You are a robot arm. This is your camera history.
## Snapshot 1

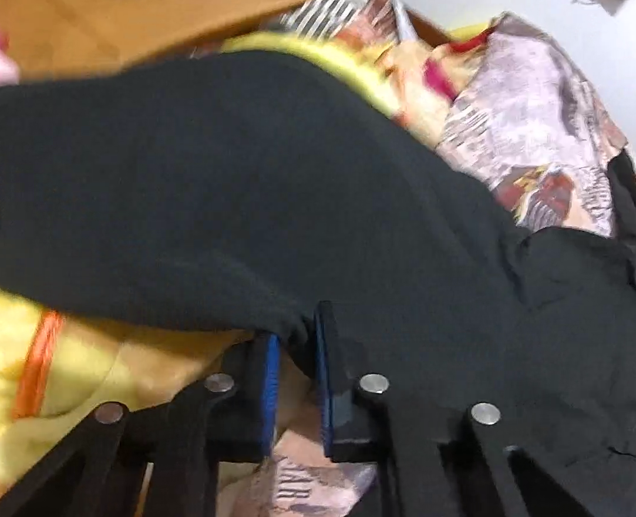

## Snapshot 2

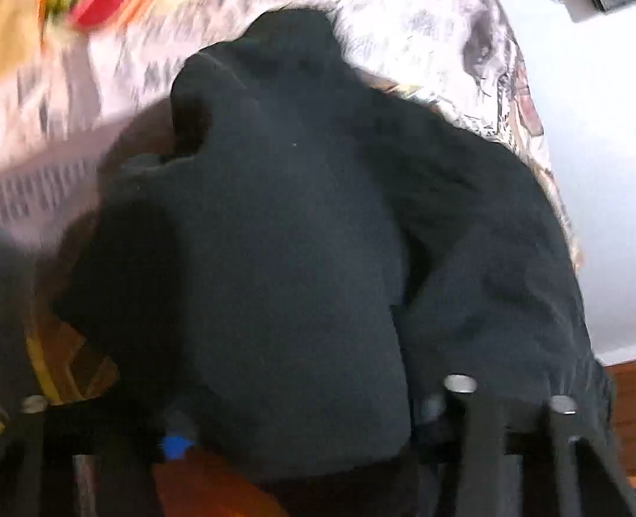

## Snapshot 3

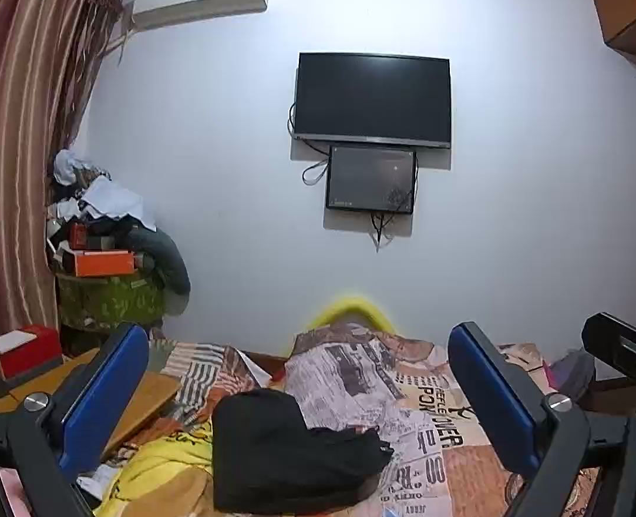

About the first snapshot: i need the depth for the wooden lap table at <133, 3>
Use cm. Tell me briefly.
Maybe 30.5 cm.
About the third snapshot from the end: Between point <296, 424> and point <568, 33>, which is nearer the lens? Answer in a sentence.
Point <296, 424> is in front.
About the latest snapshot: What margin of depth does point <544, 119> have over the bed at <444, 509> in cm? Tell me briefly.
Around 103.2 cm, I think.
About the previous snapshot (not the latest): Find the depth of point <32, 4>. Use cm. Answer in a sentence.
That's 9.3 cm.
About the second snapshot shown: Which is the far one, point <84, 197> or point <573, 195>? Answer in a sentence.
It's point <573, 195>.
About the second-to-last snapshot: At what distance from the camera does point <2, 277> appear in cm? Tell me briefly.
Roughly 8.2 cm.
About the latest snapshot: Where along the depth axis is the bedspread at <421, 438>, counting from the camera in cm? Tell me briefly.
Roughly 59.2 cm from the viewpoint.
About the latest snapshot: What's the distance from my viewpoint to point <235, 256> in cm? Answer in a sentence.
The depth is 176.9 cm.
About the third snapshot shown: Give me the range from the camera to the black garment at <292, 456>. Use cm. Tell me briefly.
Estimated at 52.6 cm.
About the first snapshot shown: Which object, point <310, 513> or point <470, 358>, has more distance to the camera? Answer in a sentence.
Point <470, 358>, it's more distant.
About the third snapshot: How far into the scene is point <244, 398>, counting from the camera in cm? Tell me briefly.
Estimated at 65.8 cm.
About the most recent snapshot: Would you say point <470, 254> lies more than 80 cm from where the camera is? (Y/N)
Y.
